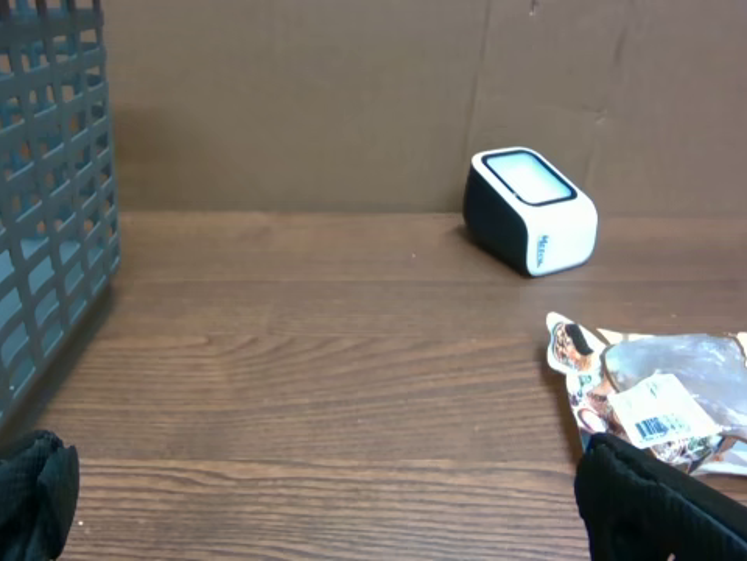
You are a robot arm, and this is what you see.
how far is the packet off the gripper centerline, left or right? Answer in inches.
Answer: 8.9 inches right, roughly.
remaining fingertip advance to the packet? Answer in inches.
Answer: Still 6.4 inches.
